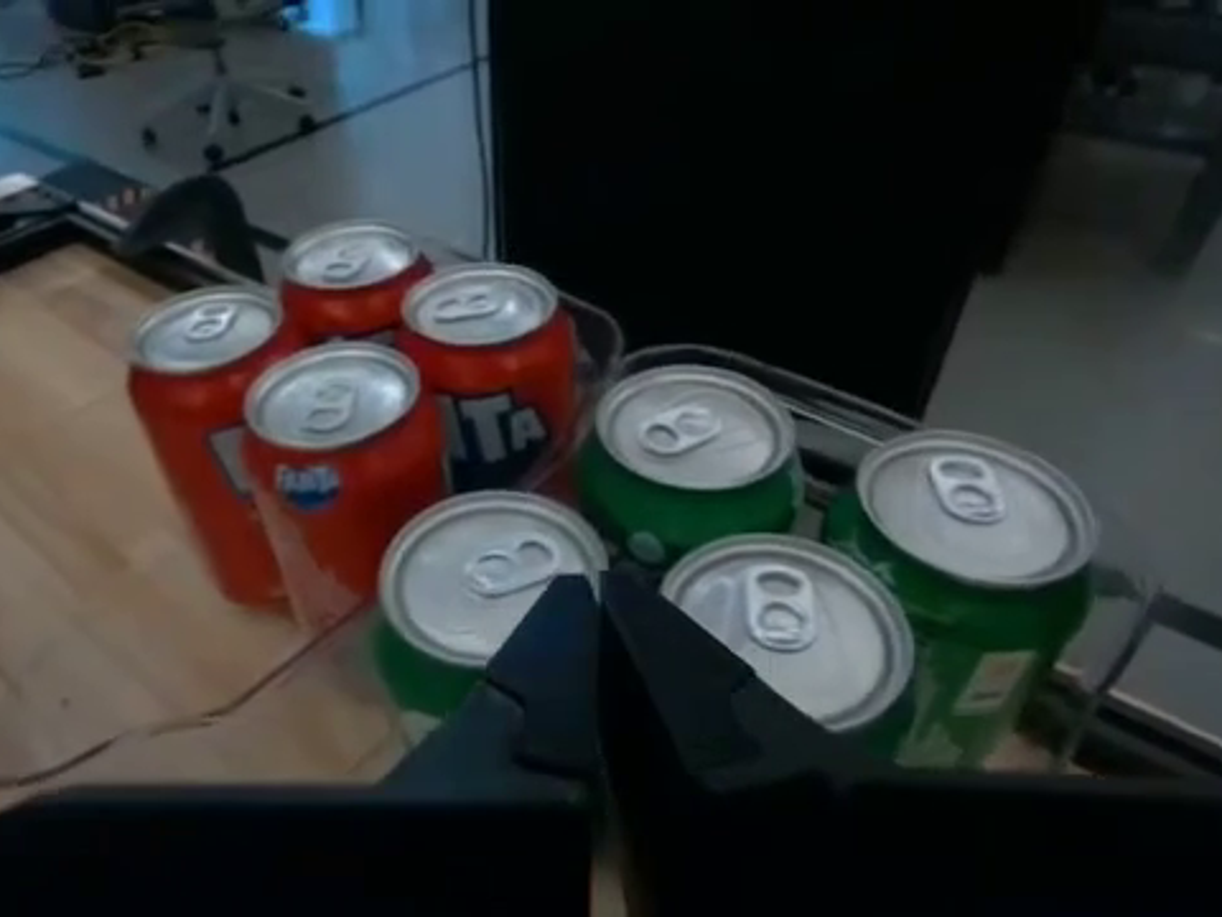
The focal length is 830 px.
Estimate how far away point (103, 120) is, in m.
3.201
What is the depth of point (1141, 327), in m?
1.812
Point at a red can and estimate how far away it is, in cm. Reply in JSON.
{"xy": [217, 334], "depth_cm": 29.5}
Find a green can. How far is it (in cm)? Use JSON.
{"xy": [963, 520], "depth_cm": 20.9}
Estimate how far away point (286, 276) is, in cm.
31.8
